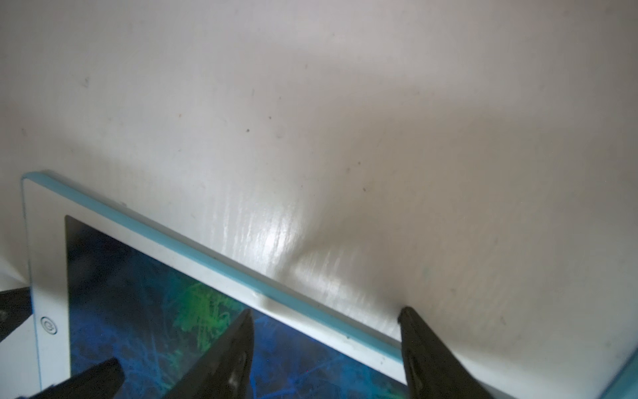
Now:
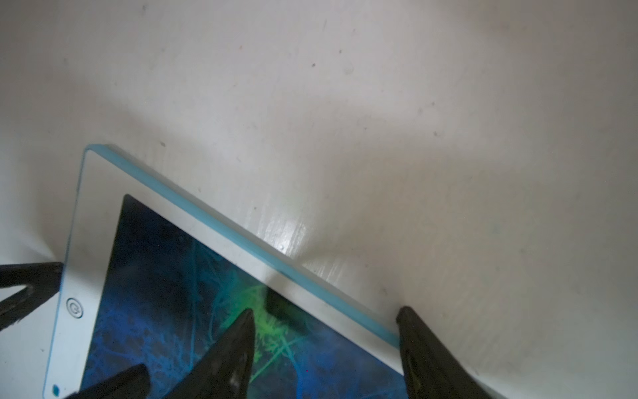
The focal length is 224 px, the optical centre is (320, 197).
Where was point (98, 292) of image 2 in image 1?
[65, 309]
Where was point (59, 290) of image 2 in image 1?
[32, 312]
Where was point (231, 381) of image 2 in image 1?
on the gripper
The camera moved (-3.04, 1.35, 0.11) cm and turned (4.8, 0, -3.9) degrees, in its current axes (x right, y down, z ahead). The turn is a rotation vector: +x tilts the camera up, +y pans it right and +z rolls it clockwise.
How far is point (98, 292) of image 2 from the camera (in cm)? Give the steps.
Same point in image 1: (65, 309)
Lens distortion: small, but non-square pixels can throw off triangulation
Depth ≈ 13.0 cm
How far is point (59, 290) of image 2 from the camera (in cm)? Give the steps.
Same point in image 1: (32, 312)
Lens distortion: small, but non-square pixels can throw off triangulation
Depth ≈ 13.7 cm
